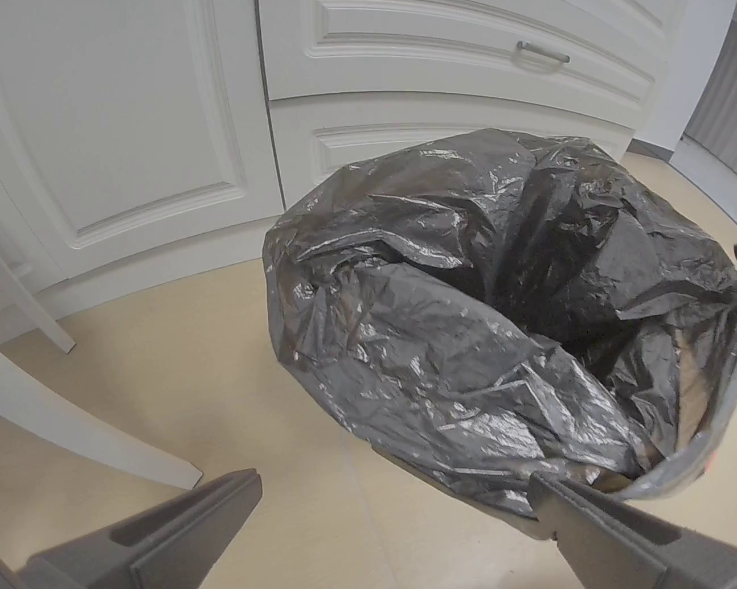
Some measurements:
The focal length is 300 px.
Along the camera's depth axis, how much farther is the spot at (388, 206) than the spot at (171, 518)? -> 0.091 m.
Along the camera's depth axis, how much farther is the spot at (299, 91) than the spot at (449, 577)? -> 0.117 m.
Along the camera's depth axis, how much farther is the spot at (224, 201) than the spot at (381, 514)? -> 0.149 m.
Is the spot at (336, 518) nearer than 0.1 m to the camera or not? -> No.
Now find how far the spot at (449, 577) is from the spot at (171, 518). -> 0.319 m.
